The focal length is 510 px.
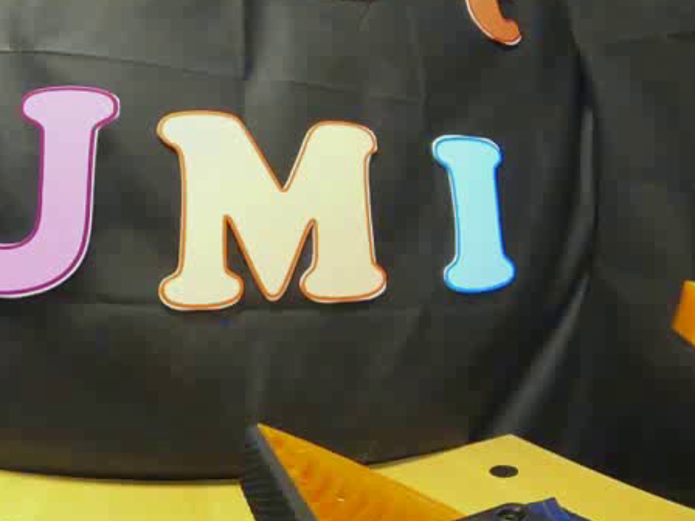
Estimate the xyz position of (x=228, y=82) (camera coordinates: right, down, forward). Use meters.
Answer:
(-0.160, -0.299, 0.681)

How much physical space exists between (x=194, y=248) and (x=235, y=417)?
294 millimetres

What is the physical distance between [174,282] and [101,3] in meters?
0.497

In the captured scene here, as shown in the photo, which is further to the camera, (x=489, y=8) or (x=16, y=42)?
(x=489, y=8)

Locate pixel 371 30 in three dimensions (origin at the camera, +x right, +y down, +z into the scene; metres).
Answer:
(0.081, -0.458, 0.827)

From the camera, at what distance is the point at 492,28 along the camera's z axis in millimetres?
985

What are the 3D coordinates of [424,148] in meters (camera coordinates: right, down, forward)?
(0.142, -0.207, 0.834)

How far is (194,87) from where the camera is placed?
65.5 cm

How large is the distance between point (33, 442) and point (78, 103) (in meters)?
0.569

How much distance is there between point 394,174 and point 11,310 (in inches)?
24.54

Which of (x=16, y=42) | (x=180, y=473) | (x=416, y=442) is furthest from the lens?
(x=416, y=442)

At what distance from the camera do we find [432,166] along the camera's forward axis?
0.837 m

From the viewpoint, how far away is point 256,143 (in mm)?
703

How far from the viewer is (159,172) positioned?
626mm

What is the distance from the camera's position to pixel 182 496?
616mm

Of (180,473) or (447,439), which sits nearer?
(180,473)

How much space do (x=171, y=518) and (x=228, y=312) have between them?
13.19 inches

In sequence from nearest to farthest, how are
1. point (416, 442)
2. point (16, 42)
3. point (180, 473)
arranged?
point (16, 42)
point (180, 473)
point (416, 442)

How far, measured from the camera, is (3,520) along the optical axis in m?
0.432

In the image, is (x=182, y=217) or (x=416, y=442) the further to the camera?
(x=416, y=442)

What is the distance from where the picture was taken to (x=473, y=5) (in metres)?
0.974

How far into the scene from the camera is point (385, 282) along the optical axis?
31.33 inches

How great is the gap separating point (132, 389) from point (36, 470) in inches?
8.60
